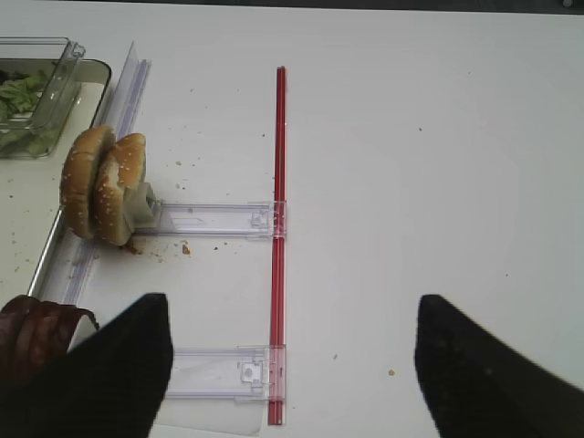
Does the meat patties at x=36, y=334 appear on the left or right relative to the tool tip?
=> left
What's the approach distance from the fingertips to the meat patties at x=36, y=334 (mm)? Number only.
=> 123
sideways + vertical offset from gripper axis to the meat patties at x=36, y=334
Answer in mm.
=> 153 to the left / 96 down
